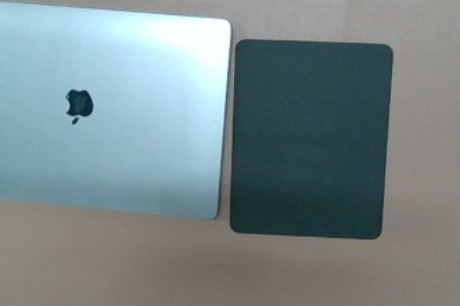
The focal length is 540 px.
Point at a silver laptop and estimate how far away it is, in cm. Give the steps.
Location: (78, 105)
Endpoints: (74, 203), (89, 8)
Size in the image = sqrt((89 - 74)^2 + (203 - 8)^2) = 196 px
Real size: about 20.8 cm
Distance = focal length * real size / size in the image = 540 * 20.8 / 196 = 57.3 cm
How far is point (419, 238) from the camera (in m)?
0.57
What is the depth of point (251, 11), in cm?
55.7
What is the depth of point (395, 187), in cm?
56.9
